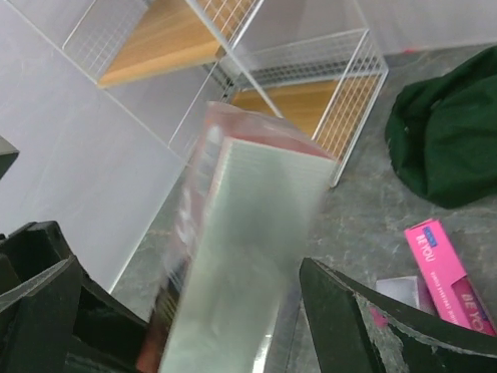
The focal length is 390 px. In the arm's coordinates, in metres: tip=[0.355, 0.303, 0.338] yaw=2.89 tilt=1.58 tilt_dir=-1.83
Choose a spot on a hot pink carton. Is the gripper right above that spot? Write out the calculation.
Hot pink carton: pixel (459, 305)
Going straight down, the gripper lands at: (218, 287)
Offset right in the image ~ 0.070 m
Offset up in the image ~ 0.076 m, ignoring height (the point only appears below the landing spot because of the viewpoint)
Image right, in the arm's axes = (cos(yaw), sin(yaw)) = (cos(2.89), sin(2.89)) = (-0.969, 0.249)
Image up, in the arm's axes = (-sin(yaw), cos(yaw)) = (-0.249, -0.969)
Move = offset right * image right + offset up * image up = 0.070 * (-0.969, 0.249) + 0.076 * (-0.249, -0.969) = (-0.087, -0.056) m
Target = tip + move = (0.355, 0.303) + (-0.087, -0.056) = (0.268, 0.247) m
Length of the move = sqrt((-0.087)**2 + (-0.056)**2) = 0.103 m
Lined up (within 0.02 m)? 0.103 >= 0.02, so no
